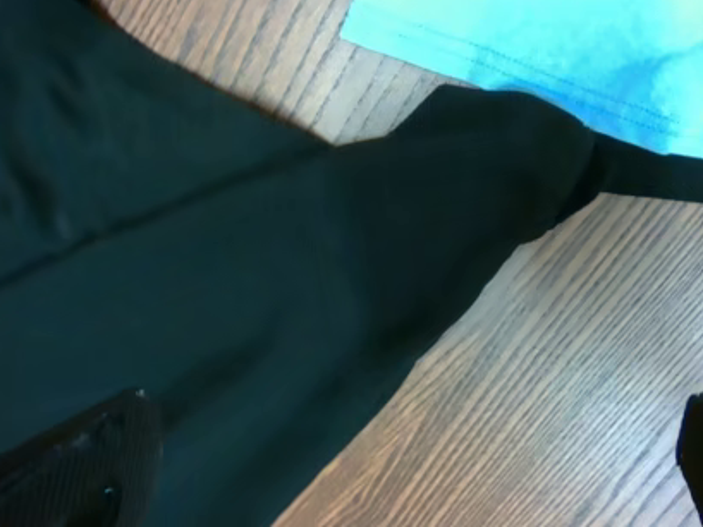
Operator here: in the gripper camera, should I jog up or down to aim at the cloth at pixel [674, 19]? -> Up.
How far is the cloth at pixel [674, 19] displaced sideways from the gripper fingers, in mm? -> Right 99 millimeters.
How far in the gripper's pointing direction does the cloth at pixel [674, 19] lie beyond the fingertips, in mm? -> 160 millimeters.
